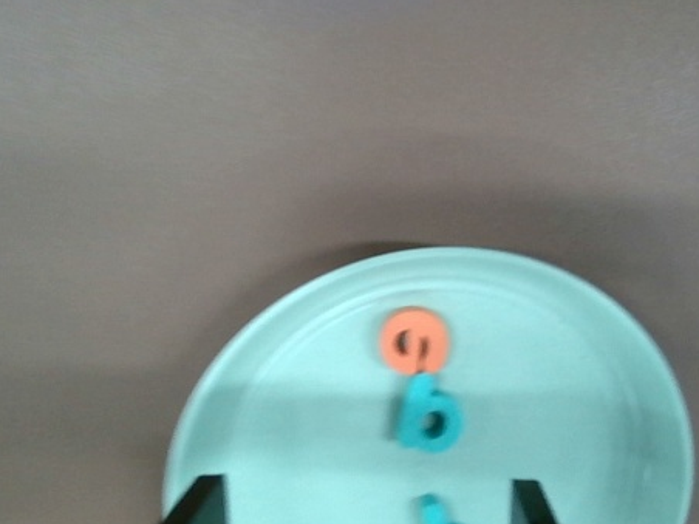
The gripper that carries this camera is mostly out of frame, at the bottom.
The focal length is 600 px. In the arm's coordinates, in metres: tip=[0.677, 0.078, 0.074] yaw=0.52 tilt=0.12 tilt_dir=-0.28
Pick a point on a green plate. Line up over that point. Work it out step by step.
Green plate: at (594, 421)
Where the gripper would land: (366, 400)
Offset right in the picture ~ 0.091 m
Offset up in the picture ~ -0.012 m
Picture right, in the arm's axes = (cos(yaw), sin(yaw)) = (cos(0.52), sin(0.52)) = (0.868, 0.497)
Picture up, in the arm's axes = (-sin(yaw), cos(yaw)) = (-0.497, 0.868)
Move = offset right * picture right + offset up * picture up = 0.091 * (0.868, 0.497) + (-0.012) * (-0.497, 0.868) = (0.085, 0.035) m
New position = tip + move = (0.677, 0.078) + (0.085, 0.035) = (0.762, 0.113) m
Length of the move = sqrt(0.085**2 + 0.035**2) = 0.092 m
Lined up before the move (within 0.02 m)? 0.092 >= 0.02, so no
